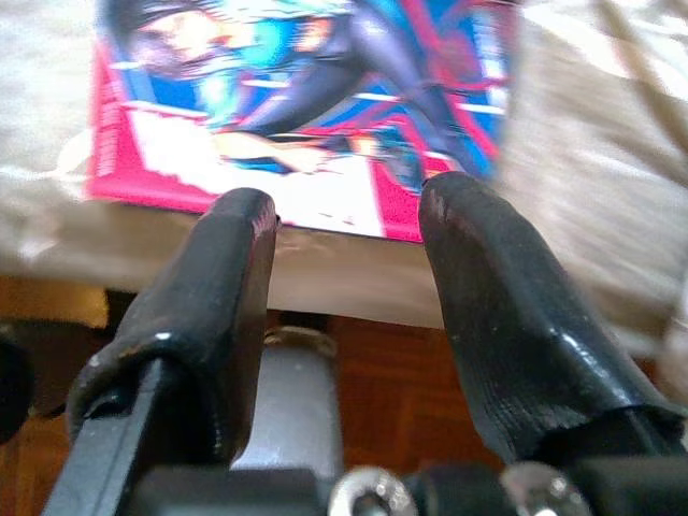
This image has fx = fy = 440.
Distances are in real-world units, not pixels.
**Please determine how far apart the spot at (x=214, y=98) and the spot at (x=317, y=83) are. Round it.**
0.05 metres

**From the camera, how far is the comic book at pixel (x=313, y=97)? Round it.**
0.22 metres

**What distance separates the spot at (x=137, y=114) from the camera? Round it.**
0.23 metres

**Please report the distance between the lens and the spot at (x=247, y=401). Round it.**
0.07 metres

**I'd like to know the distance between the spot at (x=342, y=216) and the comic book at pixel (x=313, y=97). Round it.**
0.06 metres

